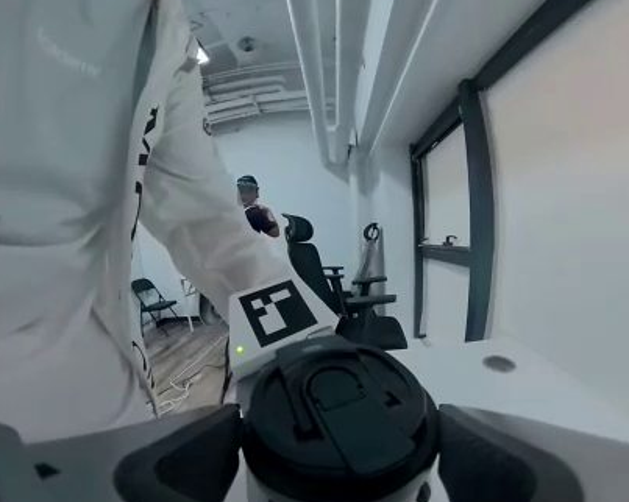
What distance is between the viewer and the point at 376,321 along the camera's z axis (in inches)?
59.73

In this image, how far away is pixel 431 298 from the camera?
186.0 centimetres

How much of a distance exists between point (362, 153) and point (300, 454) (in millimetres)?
3213

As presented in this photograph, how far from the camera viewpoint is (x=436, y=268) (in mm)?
1771

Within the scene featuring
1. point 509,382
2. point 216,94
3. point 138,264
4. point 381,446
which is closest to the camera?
point 381,446

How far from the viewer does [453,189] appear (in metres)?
1.448

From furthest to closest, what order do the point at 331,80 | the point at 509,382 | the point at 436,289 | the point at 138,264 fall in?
the point at 138,264
the point at 331,80
the point at 436,289
the point at 509,382

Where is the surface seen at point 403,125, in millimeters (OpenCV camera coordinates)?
(697, -1040, 1776)

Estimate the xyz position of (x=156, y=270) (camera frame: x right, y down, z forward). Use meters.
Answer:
(-2.541, 0.236, 3.442)

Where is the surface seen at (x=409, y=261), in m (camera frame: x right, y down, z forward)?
(0.865, 0.075, 2.048)

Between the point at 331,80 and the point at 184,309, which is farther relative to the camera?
the point at 184,309

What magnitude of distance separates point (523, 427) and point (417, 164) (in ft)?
7.538

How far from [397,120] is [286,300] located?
6.559 feet

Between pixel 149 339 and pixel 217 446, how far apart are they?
3.667 meters

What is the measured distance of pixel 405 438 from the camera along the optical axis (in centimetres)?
5.5

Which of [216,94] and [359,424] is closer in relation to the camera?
[359,424]

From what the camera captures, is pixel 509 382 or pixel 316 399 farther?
pixel 509 382

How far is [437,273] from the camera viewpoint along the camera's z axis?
5.694 feet

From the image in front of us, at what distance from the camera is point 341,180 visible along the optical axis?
339.6 centimetres

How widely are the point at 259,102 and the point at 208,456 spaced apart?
3932 millimetres

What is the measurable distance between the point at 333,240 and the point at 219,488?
3368 millimetres

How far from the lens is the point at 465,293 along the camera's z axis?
129.1 cm

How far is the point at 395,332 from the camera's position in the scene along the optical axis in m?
1.345
